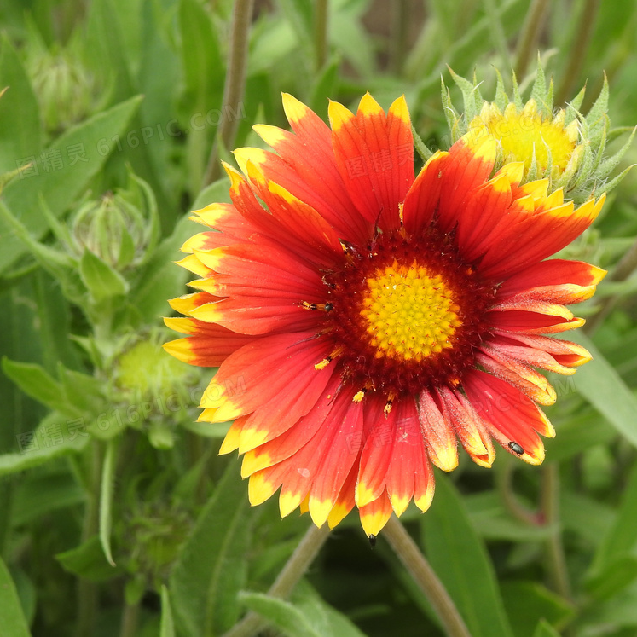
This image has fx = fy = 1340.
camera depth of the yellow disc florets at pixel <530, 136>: 21.3 centimeters
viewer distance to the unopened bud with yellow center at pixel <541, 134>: 21.3 centimeters
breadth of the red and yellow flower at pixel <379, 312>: 6.7 centimeters
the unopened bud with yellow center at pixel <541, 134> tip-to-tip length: 3.2 centimeters
